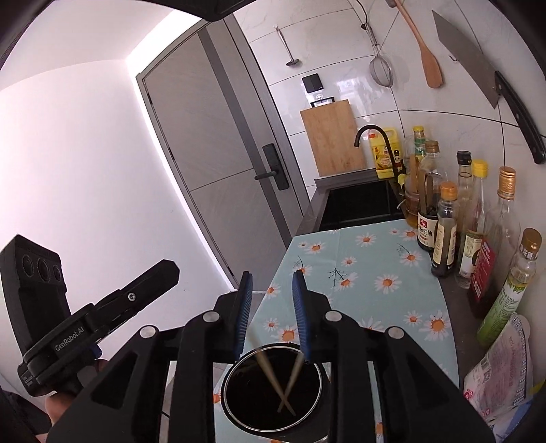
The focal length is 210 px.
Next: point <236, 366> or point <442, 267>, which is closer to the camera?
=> point <236, 366>
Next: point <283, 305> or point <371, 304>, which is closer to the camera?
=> point <371, 304>
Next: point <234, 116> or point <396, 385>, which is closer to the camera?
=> point <396, 385>
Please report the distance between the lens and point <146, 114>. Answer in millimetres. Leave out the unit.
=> 1239
